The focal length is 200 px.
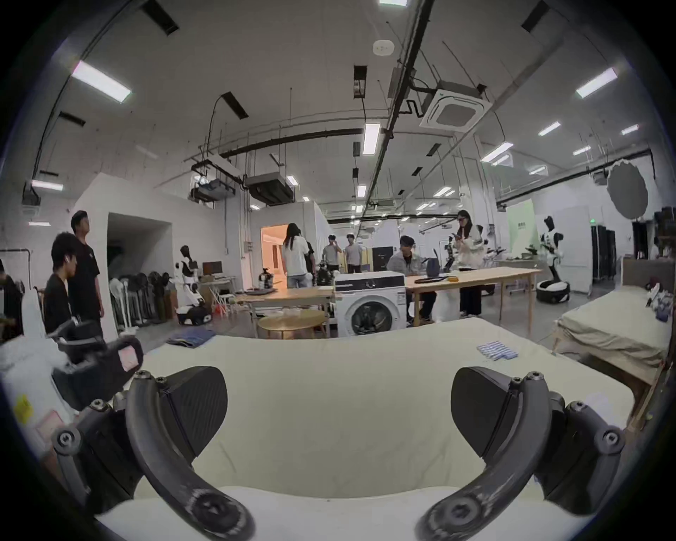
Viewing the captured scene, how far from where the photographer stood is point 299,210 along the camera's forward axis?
256.66 inches

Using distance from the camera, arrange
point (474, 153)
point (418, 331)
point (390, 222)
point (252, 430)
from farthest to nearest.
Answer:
point (390, 222)
point (474, 153)
point (418, 331)
point (252, 430)

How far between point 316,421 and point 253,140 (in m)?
7.324

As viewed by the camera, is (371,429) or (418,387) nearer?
(371,429)

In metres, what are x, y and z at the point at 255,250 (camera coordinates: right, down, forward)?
(-2.851, -0.680, 6.547)

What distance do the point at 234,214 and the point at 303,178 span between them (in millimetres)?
4413

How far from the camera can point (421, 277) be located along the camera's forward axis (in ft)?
7.011

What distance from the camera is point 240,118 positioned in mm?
4199

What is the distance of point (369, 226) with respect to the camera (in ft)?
30.373

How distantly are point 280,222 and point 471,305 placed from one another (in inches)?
237.53

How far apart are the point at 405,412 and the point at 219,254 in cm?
669.4

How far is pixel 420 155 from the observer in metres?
7.226

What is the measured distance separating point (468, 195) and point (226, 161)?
713.9 centimetres

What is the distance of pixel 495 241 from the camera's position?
17.161 ft

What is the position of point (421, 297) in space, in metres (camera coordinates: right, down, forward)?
(1.151, 0.376, 2.605)

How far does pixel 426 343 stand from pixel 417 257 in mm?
2128

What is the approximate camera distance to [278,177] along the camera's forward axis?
4.985 metres

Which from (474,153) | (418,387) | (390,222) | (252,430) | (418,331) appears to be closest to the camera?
(252,430)

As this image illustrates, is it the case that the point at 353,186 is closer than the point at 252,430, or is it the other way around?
the point at 252,430

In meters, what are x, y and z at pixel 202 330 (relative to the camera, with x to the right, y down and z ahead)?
(-0.925, 0.413, 1.131)

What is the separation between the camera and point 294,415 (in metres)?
0.486

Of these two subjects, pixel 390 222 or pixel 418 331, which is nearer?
pixel 418 331

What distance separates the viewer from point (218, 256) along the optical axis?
18.520 ft
